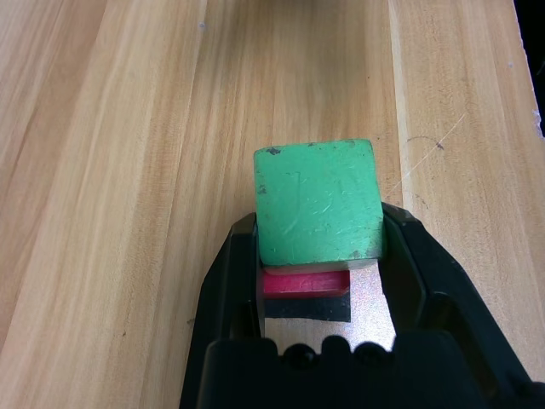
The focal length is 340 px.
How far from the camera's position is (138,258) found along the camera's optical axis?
19.5 centimetres

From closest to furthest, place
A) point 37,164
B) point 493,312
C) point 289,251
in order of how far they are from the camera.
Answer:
point 289,251 < point 493,312 < point 37,164

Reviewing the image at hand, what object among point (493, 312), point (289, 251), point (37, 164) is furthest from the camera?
point (37, 164)

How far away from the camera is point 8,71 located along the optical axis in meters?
0.24

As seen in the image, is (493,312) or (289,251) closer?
(289,251)

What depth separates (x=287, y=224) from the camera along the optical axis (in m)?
0.11

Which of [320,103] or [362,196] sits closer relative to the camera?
[362,196]

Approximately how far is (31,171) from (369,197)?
214mm

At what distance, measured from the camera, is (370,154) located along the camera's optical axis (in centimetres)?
11.6

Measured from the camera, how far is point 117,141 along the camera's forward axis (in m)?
0.22

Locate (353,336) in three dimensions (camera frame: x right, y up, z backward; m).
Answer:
(0.043, -0.069, -0.178)

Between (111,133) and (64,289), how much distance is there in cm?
10.2

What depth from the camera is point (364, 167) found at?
11.5cm

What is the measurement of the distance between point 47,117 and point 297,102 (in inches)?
6.71

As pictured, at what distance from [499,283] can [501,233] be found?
29mm

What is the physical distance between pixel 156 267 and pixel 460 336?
0.16m

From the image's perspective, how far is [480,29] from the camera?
0.24 m

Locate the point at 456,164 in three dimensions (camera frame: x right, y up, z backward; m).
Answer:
(0.114, 0.026, -0.208)

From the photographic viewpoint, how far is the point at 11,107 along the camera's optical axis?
0.23 meters

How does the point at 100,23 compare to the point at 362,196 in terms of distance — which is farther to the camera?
the point at 100,23

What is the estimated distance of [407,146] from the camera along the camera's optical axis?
21.3cm

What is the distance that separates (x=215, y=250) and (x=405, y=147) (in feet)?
0.44

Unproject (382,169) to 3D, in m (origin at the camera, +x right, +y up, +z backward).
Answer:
(0.068, 0.022, -0.208)
